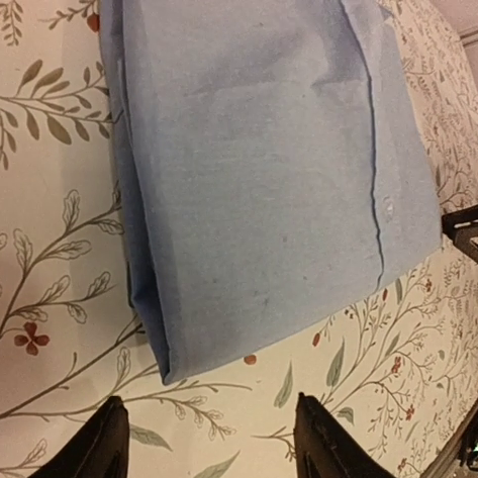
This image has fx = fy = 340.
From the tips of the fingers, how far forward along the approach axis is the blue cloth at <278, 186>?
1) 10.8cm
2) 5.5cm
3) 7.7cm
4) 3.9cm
3
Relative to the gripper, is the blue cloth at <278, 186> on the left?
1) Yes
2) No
2
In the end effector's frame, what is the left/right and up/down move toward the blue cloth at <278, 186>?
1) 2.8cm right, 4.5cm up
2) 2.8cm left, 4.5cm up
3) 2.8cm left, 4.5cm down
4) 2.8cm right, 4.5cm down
1
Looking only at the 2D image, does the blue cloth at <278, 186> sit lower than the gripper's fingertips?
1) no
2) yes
1
